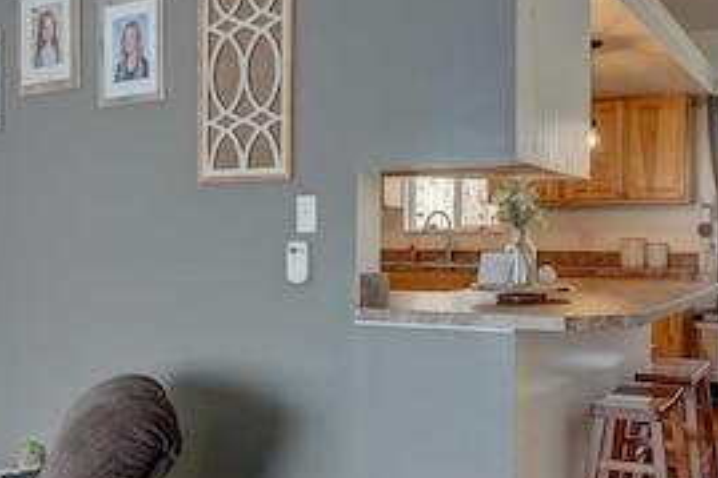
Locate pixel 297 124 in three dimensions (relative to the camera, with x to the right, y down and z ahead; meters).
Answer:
(-0.19, -0.38, 2.69)

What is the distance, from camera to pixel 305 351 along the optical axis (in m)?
2.68

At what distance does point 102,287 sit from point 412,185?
346 centimetres

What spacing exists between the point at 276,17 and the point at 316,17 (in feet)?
0.51

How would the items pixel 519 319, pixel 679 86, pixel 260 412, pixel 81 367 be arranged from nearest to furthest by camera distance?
pixel 519 319
pixel 260 412
pixel 81 367
pixel 679 86

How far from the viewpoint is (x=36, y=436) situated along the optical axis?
11.5 ft

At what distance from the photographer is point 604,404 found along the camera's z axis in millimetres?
2620

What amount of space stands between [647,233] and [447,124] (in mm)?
3807

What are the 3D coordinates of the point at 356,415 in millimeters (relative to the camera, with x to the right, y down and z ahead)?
(2, 563, 2557)

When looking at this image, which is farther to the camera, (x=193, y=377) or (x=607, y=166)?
(x=607, y=166)

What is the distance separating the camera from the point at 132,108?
3127 mm

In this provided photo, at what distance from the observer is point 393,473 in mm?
2479

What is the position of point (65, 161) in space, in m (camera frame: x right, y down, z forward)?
(-1.15, -0.30, 3.35)

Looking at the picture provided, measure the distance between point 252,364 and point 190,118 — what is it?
0.91 meters

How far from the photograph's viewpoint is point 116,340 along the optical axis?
10.5ft

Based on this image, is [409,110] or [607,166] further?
[607,166]

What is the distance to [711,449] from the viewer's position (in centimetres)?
326

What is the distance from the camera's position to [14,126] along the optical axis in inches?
140

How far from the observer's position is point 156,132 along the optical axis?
3.06 meters

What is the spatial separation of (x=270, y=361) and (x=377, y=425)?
458mm

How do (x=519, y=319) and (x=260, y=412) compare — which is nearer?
(x=519, y=319)

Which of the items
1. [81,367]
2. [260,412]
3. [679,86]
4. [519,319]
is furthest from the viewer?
[679,86]

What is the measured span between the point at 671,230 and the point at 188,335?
3.94m
